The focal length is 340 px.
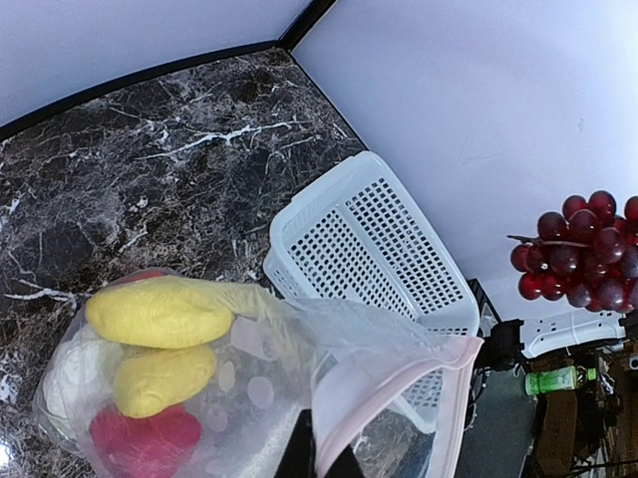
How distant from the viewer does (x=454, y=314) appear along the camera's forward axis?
55.0 cm

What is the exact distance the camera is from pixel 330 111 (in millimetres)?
661

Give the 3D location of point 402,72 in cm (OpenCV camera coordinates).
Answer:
(18.5, -34.0, 61.6)

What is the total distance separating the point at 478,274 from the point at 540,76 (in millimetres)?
477

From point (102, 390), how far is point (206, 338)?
0.312 ft

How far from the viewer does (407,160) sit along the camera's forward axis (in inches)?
28.26

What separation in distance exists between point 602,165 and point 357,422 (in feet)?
2.288

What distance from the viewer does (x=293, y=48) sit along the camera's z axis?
2.312 feet

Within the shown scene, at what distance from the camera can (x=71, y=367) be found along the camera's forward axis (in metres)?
0.196

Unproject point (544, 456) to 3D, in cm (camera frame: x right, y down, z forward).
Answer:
(72.0, 66.3, 73.0)

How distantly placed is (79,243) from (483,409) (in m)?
0.802

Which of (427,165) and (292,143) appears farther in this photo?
(427,165)

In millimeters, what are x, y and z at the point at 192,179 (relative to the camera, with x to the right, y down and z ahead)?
(-154, -80, 427)

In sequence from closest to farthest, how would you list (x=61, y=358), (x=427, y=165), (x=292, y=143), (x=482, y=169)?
(x=61, y=358)
(x=292, y=143)
(x=482, y=169)
(x=427, y=165)

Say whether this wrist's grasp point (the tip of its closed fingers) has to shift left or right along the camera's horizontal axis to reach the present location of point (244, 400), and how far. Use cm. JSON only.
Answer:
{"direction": "left", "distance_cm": 5.1}

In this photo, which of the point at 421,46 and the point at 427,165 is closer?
the point at 421,46

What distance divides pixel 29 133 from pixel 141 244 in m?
0.207

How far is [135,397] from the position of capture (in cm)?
19.8

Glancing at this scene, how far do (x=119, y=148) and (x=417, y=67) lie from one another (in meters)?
0.551

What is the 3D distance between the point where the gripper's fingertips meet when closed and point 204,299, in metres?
0.178

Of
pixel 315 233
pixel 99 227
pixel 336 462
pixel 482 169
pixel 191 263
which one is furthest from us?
pixel 482 169

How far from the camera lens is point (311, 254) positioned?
49.3cm

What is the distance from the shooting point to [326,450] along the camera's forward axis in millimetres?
71

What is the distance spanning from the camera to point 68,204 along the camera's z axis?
0.317 meters

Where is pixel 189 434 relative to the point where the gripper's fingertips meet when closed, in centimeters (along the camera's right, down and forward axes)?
(-9.0, 8.8, 12.0)

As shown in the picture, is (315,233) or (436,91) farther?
(436,91)

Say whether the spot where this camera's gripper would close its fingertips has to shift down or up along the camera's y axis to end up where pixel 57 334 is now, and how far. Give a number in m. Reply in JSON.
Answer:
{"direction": "down", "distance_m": 0.040}
